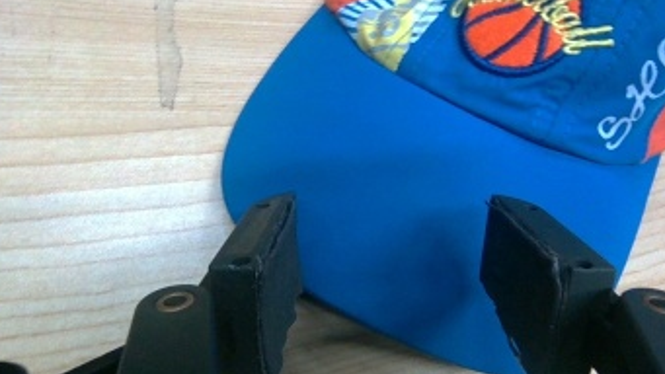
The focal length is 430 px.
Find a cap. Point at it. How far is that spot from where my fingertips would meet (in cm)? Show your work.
Where the fingertips would meet: at (389, 242), depth ≈ 11.4 cm
Cap: at (451, 92), depth ≈ 12.5 cm
Forward = object depth − fingertip depth = 12.5 − 11.4 = 1.1 cm
Right of the fingertips ≈ 2.0 cm
Down from the fingertips ≈ -4.4 cm
Total distance = √(forward² + right² + down²) = √(1.1² + 2.0² + (-4.4)²) = 5.0 cm
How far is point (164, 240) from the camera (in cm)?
13.1
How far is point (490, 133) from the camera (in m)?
0.124
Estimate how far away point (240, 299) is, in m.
0.072
